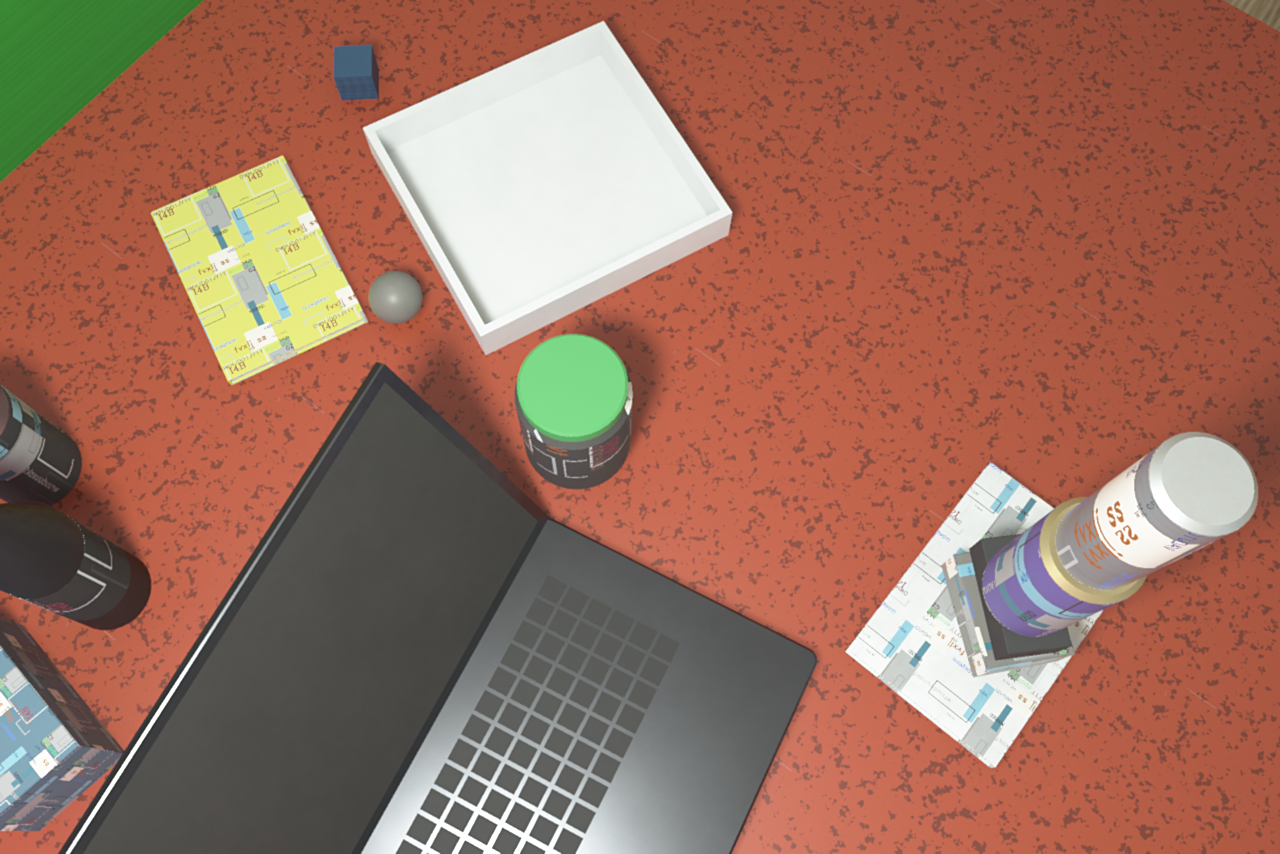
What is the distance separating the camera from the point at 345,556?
71.9 centimetres

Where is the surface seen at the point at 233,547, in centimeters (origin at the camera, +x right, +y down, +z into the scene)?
(-31.1, 9.2, 86.8)

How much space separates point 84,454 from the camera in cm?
89.1

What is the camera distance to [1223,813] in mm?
816

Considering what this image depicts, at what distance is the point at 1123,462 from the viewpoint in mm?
906

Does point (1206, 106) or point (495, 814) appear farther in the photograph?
point (1206, 106)

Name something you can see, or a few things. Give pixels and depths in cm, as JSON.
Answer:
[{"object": "ball", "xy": [395, 297], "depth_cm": 89.9}, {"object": "cube", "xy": [356, 72], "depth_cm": 98.0}]

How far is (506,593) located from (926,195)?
1.633ft

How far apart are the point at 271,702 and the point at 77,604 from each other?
0.18m

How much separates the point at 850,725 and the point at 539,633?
23.8 cm

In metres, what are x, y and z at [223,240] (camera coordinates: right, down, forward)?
(-0.348, -0.156, 0.948)

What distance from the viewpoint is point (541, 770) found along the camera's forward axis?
0.80 metres

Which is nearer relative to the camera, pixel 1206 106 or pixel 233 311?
pixel 233 311

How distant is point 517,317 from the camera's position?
0.90 metres

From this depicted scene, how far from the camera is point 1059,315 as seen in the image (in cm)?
95.0

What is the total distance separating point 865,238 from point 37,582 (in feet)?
2.23

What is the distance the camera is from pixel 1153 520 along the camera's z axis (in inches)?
22.03

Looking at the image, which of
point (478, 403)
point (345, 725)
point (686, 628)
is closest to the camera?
point (345, 725)
